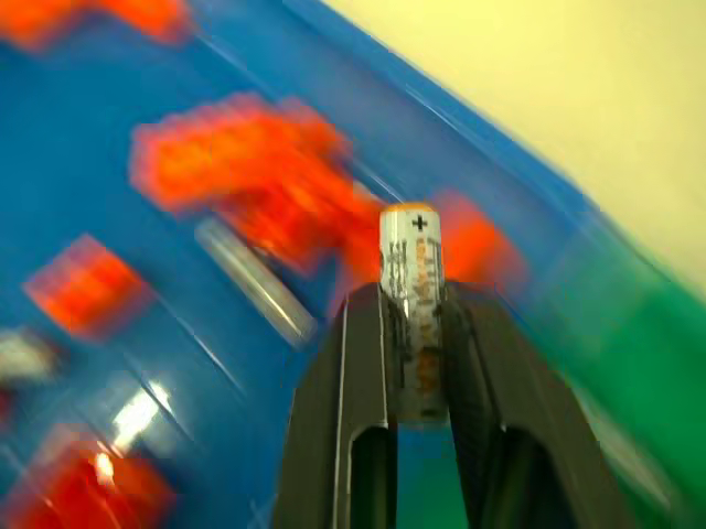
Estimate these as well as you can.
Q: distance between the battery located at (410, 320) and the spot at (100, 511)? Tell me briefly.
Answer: It comes to 0.133m.
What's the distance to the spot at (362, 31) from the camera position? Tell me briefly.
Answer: It's roughly 0.211m from the lens.
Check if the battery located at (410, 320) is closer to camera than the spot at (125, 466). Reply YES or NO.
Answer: YES
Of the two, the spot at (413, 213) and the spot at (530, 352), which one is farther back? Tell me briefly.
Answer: I think the spot at (413, 213).
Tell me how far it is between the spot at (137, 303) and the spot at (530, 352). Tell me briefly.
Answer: I get 0.151m.
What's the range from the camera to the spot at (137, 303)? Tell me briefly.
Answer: Roughly 0.170m from the viewpoint.
